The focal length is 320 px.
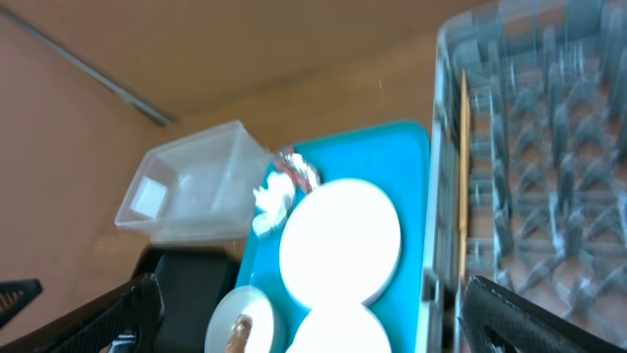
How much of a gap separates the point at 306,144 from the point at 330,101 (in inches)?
4.40

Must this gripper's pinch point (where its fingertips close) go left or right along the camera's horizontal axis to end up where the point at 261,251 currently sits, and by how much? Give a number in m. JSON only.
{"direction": "left", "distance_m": 0.082}

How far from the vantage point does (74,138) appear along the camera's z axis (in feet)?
2.901

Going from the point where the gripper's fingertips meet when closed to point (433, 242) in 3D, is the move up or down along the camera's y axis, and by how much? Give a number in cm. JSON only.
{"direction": "down", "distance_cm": 2.6}

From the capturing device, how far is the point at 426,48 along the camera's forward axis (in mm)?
552

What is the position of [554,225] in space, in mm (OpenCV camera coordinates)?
(242, 49, 312)

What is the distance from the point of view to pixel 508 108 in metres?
0.399

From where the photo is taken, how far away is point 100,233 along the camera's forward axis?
2.985 ft

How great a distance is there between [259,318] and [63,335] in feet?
1.396

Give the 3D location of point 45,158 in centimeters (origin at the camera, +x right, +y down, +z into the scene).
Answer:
(-69.6, -4.5, 82.7)

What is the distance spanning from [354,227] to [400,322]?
0.440 ft

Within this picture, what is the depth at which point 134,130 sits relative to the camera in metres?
1.026

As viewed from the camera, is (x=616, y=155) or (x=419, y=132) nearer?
(x=616, y=155)

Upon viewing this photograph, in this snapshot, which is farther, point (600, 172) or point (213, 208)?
point (213, 208)

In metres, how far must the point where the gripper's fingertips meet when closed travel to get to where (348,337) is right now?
0.310

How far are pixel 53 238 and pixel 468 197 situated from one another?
3.235 ft

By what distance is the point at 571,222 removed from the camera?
0.304m

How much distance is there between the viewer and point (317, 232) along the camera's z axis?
1.571ft

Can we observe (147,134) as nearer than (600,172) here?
No

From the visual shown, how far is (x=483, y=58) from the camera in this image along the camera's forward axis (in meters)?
0.416

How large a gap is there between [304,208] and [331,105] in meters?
0.227

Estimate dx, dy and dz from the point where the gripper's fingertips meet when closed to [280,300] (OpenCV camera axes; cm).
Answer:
(-4.3, 14.7, 36.7)

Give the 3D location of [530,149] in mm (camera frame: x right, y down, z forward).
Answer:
(253, -30, 363)

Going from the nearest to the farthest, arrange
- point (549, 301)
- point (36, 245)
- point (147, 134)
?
point (549, 301) < point (36, 245) < point (147, 134)

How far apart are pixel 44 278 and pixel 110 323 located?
995 mm

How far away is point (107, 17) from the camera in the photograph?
0.685 meters

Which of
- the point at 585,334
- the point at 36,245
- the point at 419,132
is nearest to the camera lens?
the point at 585,334
